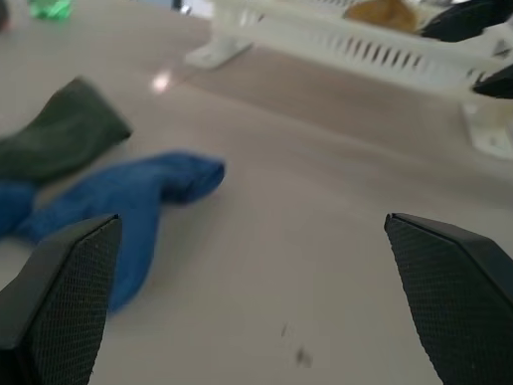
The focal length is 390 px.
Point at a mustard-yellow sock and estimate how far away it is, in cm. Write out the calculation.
Position in the image: (381, 13)
Edges: (355, 3), (417, 17)
Apparent span = √((417 - 355)² + (17 - 3)²) = 64 px
Physical span ≈ 6.5 cm
Depth = focal length × physical span / apparent span = 390 × 6.5 / 64 = 39.6 cm
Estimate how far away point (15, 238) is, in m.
0.228
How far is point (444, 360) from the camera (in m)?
0.077
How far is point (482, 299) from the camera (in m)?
0.067
